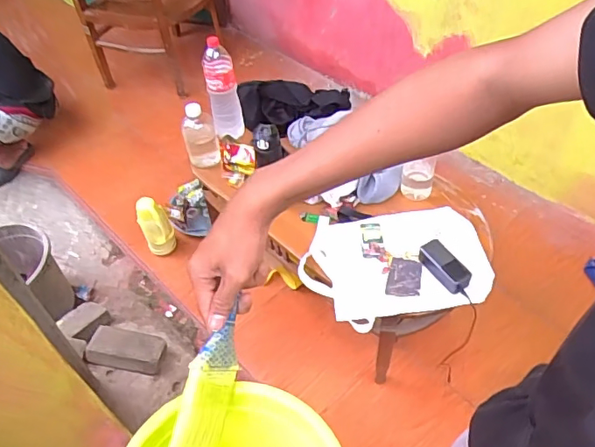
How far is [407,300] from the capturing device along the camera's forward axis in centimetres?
119.7

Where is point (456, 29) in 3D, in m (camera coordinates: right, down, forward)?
(0.606, -0.739, 1.940)

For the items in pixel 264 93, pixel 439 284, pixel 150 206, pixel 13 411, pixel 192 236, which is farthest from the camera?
pixel 192 236

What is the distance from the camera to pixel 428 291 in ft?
3.933

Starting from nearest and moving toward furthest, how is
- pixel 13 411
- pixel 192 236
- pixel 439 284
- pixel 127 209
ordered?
1. pixel 13 411
2. pixel 439 284
3. pixel 192 236
4. pixel 127 209

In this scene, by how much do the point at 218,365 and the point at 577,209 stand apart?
1.945 m

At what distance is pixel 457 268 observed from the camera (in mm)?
1213

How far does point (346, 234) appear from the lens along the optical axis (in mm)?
1310

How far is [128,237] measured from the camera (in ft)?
7.141

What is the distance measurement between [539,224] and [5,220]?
7.814 feet

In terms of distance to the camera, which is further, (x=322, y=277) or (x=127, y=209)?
(x=127, y=209)

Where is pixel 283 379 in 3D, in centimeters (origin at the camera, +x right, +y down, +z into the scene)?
(-4.5, 51.9, 169.9)

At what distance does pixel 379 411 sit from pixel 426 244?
1.927 feet

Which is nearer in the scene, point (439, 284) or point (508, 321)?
point (439, 284)

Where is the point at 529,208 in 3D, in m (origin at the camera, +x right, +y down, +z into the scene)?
(0.933, -0.061, 2.043)

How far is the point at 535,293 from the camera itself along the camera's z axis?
5.683 ft

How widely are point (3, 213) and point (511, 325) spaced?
2267 millimetres

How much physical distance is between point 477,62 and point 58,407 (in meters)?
0.533

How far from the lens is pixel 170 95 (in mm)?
2651

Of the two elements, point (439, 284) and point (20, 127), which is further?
point (20, 127)

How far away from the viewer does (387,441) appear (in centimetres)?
148.2

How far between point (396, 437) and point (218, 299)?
1.190 m

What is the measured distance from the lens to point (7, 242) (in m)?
1.876
